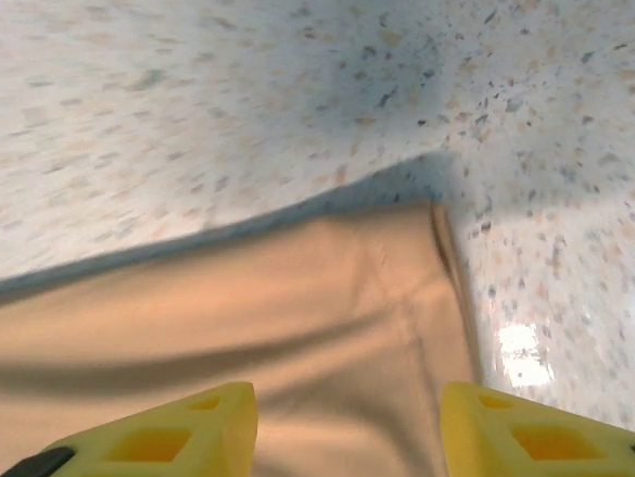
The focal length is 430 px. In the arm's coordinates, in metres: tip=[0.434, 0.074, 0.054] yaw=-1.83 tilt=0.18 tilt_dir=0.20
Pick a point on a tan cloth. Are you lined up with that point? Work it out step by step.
Tan cloth: pixel (335, 313)
Going straight down, the gripper lands at: (357, 317)
Gap right in the picture ≈ -0.007 m
Gap up in the picture ≈ 0.001 m
Picture right, in the arm's axes = (cos(yaw), sin(yaw)) = (cos(-1.83), sin(-1.83)) = (-0.256, -0.967)
Picture up, in the arm's axes = (-sin(yaw), cos(yaw)) = (0.967, -0.256)
Move = gap right · picture right + gap up · picture up = -0.007 · (-0.256, -0.967) + 0.001 · (0.967, -0.256) = (0.003, 0.007) m
Target = tip + move = (0.434, 0.074) + (0.003, 0.007) = (0.437, 0.081) m
Length of the move = √(0.003² + 0.007²) = 0.008 m
Lined up (within 0.02 m)? 0.008 < 0.02, so yes
